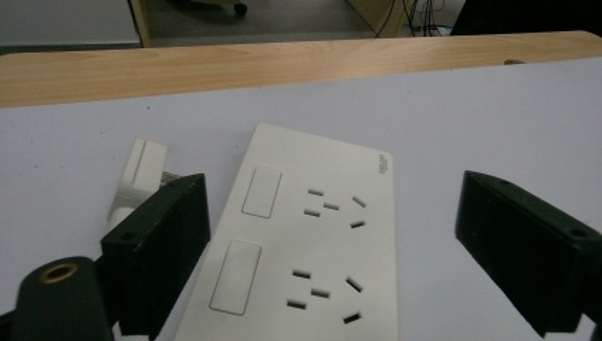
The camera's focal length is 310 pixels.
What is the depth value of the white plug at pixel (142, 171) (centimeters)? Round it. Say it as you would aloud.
Fourteen centimetres.
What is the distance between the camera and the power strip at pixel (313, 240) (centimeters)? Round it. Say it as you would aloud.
Fourteen centimetres.
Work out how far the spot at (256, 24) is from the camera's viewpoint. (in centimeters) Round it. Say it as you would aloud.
One hundred forty-eight centimetres.
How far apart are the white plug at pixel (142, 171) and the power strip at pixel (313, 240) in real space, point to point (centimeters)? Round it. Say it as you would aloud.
Eight centimetres.
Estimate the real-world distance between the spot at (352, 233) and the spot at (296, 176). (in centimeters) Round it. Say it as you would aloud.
Four centimetres.
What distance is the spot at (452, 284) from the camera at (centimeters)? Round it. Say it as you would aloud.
Seventeen centimetres.
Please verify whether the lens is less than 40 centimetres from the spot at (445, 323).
Yep.
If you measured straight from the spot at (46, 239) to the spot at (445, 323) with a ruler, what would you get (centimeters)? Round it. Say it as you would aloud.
Twenty centimetres.
